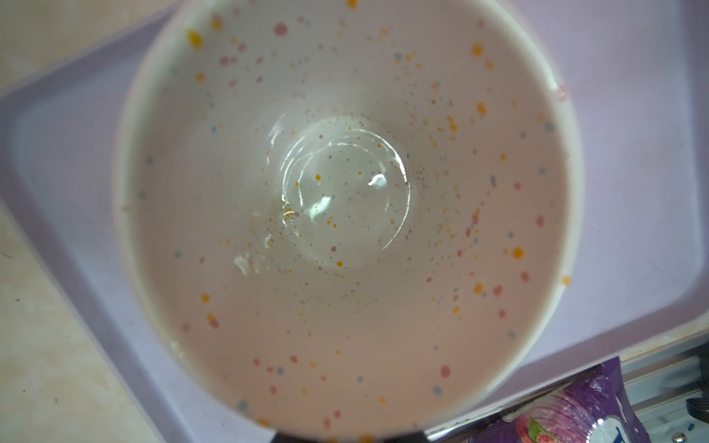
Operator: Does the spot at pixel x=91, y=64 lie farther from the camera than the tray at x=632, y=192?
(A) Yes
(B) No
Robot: B
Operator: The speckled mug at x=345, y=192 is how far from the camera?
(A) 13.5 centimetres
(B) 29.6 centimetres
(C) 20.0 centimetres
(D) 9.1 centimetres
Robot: A
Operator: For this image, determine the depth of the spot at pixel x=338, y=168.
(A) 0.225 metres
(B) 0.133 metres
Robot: B
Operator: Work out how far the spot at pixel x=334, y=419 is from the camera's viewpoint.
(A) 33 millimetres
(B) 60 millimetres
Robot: B
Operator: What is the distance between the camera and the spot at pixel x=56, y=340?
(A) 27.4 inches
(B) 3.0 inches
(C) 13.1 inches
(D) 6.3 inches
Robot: D
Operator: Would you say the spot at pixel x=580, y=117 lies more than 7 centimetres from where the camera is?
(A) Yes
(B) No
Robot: A
